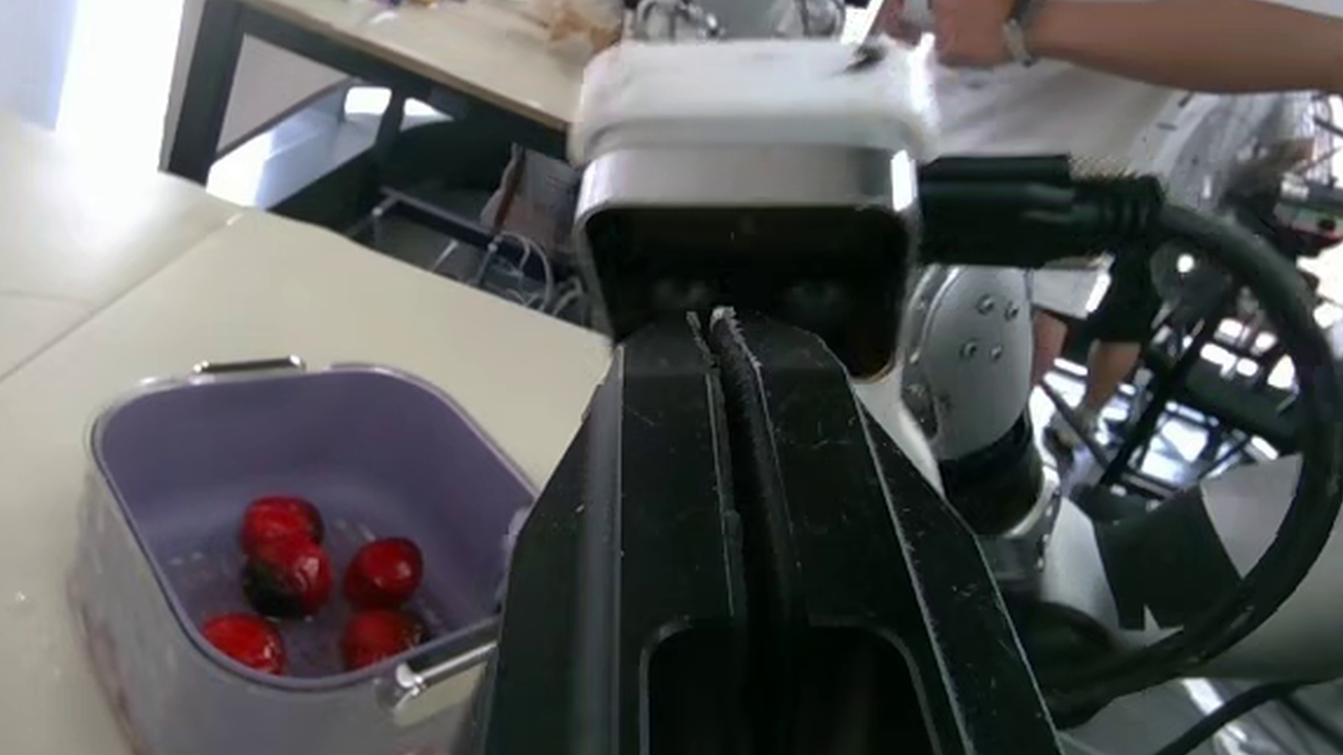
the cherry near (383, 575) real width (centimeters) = 2.8
